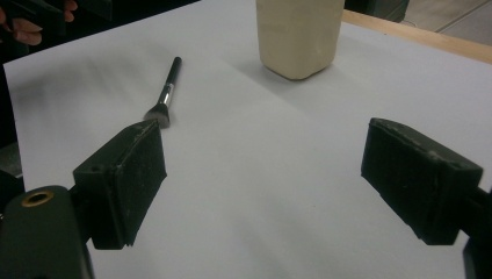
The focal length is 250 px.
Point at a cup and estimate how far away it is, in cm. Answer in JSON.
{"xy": [298, 35], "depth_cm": 27.4}
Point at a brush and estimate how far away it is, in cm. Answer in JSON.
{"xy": [165, 97], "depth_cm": 30.7}
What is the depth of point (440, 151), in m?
0.07
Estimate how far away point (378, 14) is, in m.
1.65
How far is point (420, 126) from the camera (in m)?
0.24
